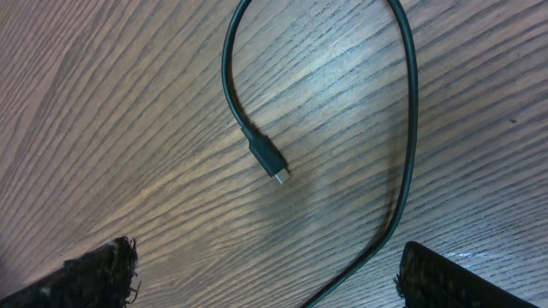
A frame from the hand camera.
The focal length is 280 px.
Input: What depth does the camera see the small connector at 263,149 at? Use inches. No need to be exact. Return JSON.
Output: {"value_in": 7}
